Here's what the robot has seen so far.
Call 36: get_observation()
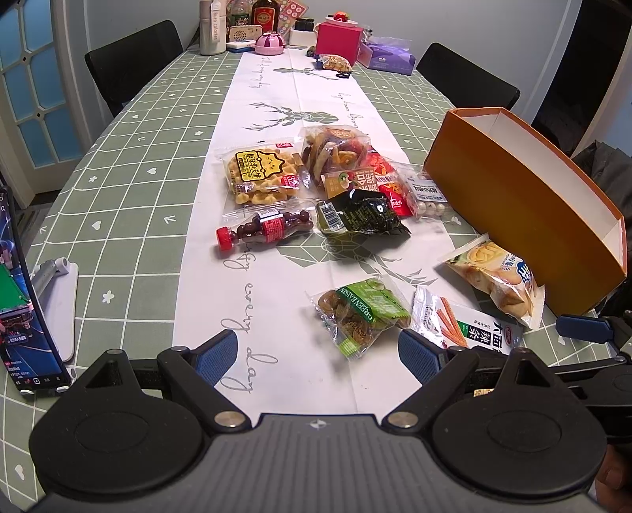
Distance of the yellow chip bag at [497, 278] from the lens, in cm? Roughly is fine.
Roughly 25 centimetres.
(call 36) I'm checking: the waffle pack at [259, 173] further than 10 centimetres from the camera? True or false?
True
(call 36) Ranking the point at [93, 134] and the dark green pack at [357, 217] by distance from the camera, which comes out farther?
The more distant is the point at [93, 134].
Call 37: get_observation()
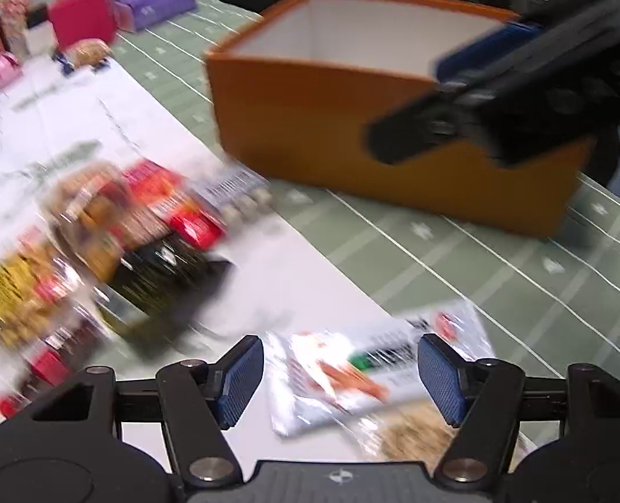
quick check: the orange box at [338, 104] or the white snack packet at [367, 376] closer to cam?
Closer: the white snack packet
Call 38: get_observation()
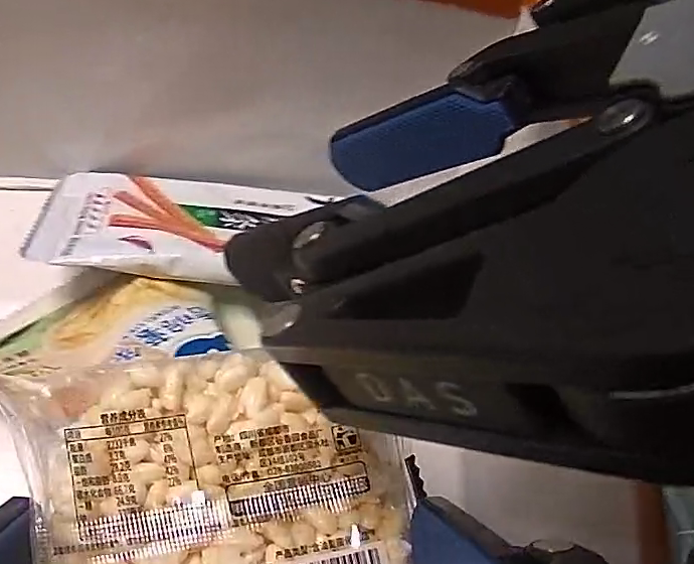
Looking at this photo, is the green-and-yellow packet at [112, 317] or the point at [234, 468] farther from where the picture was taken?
The green-and-yellow packet at [112, 317] is further away.
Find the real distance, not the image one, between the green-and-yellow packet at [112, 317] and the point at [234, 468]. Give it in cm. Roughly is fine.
Around 9 centimetres.
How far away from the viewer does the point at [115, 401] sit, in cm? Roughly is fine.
15 centimetres.
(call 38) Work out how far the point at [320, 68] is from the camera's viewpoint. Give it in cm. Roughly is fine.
That's 23 centimetres.
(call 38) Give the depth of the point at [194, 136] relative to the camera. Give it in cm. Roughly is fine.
25 centimetres, roughly.
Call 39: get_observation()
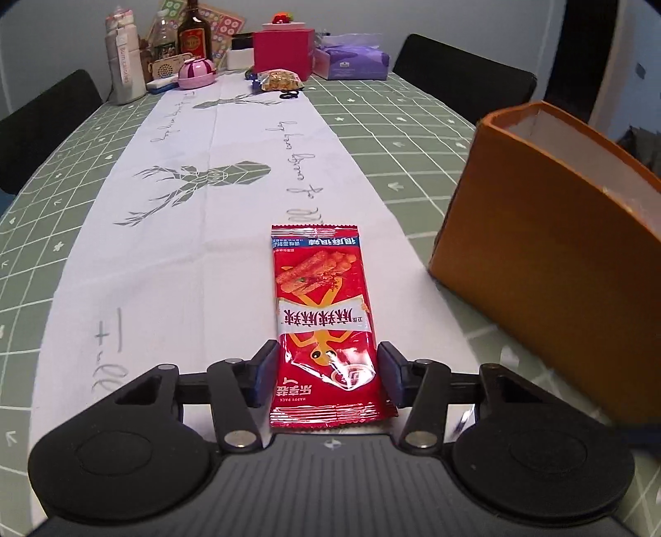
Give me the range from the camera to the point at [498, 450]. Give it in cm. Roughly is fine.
The point at [498, 450] sits about 5 centimetres away.
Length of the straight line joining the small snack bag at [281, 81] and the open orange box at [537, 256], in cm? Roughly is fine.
Close to 53 centimetres.
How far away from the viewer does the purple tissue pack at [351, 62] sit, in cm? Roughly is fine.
Roughly 55 centimetres from the viewpoint.
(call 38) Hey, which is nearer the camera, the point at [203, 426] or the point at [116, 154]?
The point at [203, 426] is closer to the camera.
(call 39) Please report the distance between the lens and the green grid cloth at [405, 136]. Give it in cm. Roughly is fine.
37 centimetres from the camera.
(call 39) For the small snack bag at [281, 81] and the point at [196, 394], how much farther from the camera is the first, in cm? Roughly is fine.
It's 39 centimetres farther away.
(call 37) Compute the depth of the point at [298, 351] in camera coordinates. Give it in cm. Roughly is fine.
25 centimetres from the camera.
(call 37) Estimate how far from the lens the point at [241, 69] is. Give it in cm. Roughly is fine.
31 centimetres or so.
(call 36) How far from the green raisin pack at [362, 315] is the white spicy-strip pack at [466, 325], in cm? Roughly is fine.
Looks like 11 centimetres.
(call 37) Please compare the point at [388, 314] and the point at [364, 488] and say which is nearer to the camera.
The point at [364, 488] is closer to the camera.
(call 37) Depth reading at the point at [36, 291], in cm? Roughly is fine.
Close to 28 centimetres.
